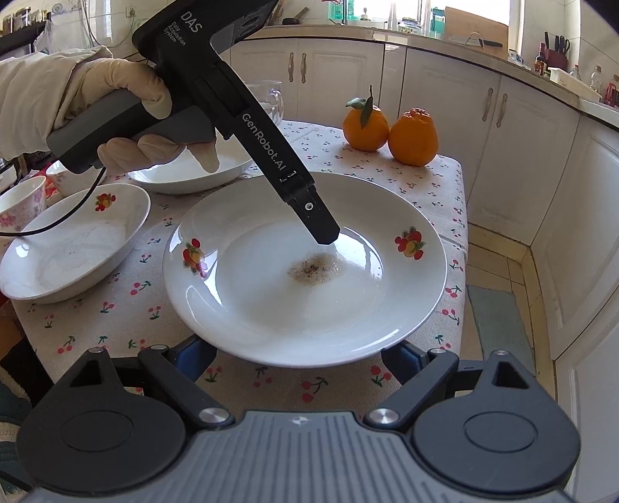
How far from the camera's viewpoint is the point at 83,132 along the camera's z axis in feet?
0.418

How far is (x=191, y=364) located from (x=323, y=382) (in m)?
0.084

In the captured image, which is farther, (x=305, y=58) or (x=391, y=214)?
(x=305, y=58)

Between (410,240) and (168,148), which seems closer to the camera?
(168,148)

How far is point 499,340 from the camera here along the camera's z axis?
79.6 cm

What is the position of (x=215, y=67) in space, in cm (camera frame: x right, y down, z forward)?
(-4.2, -9.7, 11.3)

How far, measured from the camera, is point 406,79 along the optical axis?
906 millimetres

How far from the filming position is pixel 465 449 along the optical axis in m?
0.042

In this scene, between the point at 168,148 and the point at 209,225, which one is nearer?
the point at 168,148

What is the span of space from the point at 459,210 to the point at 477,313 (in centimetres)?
75.4

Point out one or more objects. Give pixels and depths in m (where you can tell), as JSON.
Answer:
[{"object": "cluttered counter", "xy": [425, 35]}, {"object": "clear glass mug", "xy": [270, 101]}, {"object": "tabletop", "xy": [115, 325], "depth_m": 0.176}, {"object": "fruit motif", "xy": [104, 202], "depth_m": 0.273}]

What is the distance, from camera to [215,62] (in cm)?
11.1

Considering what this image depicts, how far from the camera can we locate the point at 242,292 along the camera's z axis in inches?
6.53

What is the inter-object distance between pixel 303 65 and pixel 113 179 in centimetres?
105.2

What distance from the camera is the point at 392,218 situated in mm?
195

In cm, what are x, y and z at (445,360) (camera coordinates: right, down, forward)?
(4.7, 3.1, 8.2)

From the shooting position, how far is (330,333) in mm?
142

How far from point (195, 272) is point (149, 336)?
0.061 m
